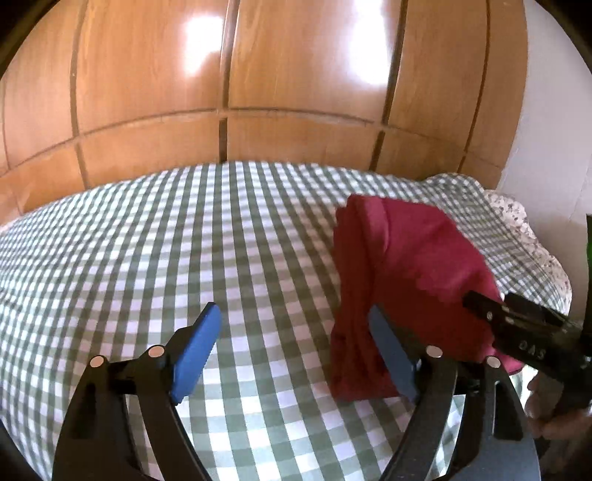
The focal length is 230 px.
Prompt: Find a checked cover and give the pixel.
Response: (184, 241)

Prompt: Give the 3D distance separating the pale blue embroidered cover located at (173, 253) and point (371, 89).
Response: not in frame

